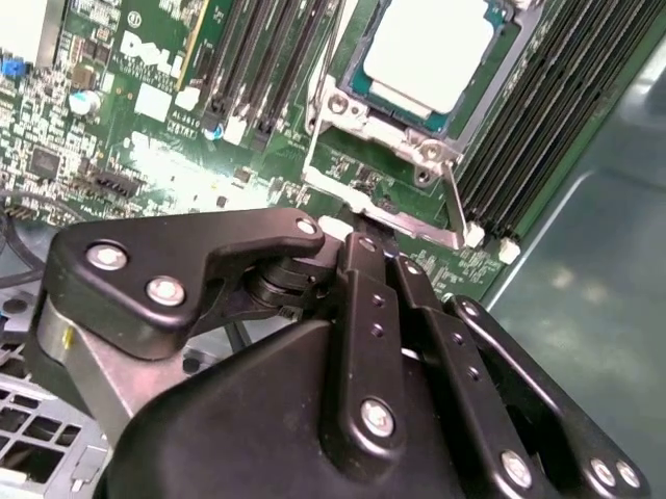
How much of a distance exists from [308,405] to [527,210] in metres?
0.17

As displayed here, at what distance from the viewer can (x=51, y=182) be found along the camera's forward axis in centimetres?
18.6

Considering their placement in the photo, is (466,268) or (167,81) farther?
(466,268)

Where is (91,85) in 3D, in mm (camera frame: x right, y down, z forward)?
(-100, -68, 171)

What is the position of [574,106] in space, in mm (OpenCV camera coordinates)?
(110, -64, 184)

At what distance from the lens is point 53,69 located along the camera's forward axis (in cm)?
16.8

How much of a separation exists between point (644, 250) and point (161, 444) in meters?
0.17

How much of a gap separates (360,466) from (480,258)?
172 millimetres

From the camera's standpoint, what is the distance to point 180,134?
18.1 centimetres

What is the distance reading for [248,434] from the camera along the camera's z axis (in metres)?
0.06

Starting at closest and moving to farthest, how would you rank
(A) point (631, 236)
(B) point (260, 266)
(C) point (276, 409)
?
(C) point (276, 409) → (B) point (260, 266) → (A) point (631, 236)

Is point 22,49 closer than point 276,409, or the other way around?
point 276,409

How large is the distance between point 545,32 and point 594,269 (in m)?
0.10

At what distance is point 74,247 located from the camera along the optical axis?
0.223ft

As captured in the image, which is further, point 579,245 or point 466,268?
point 466,268

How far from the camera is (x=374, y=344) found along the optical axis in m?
0.08

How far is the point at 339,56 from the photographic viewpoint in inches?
6.67

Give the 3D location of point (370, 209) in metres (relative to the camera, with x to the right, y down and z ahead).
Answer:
(0.014, -0.014, 0.151)

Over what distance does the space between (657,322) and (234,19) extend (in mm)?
186

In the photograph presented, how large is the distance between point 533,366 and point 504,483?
0.05 metres

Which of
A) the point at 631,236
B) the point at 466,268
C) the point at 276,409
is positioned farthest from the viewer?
the point at 466,268

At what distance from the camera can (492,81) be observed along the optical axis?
17.7cm

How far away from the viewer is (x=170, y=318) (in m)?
0.07
